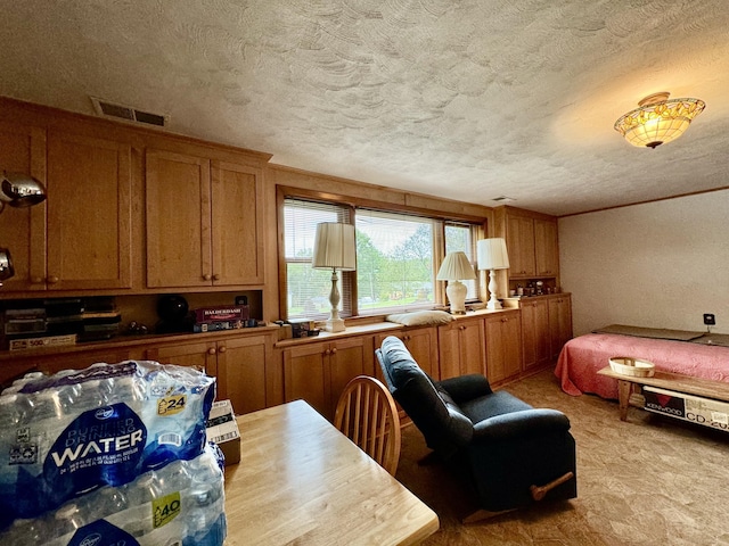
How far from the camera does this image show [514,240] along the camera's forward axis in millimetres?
4258

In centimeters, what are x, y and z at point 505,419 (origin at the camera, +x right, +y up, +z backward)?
(79, -82, -164)

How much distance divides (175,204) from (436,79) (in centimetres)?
171

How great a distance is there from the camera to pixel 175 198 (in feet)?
6.19

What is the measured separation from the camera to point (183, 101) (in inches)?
61.7

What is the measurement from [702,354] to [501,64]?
3417 millimetres

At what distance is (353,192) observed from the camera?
2.97 meters

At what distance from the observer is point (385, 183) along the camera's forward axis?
305 cm

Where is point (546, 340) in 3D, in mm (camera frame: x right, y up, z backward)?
(2718, -1014, -4375)

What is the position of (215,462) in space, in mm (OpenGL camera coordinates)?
(-349, -445, -687)

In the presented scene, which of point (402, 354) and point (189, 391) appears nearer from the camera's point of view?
point (189, 391)

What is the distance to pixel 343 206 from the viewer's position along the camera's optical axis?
294 cm

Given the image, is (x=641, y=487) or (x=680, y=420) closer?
(x=641, y=487)

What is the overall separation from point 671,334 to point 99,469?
523cm

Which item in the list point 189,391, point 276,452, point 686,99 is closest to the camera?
point 189,391

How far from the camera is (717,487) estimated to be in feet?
6.10

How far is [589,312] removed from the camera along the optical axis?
4680 millimetres

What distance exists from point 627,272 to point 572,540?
419 centimetres

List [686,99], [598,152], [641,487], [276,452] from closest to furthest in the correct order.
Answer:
1. [276,452]
2. [686,99]
3. [641,487]
4. [598,152]

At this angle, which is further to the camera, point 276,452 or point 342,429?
point 342,429

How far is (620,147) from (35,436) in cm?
339

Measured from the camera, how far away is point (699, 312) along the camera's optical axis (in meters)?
3.77

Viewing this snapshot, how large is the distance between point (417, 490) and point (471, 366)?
171 centimetres
